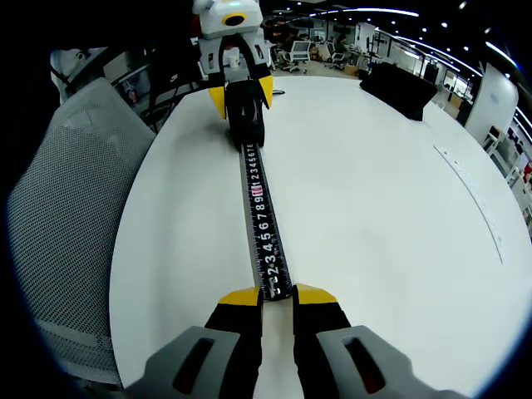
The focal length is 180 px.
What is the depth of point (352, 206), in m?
0.17
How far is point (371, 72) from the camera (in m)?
0.39
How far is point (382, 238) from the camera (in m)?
0.15
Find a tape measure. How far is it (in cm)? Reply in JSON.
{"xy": [272, 276], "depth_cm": 12.4}
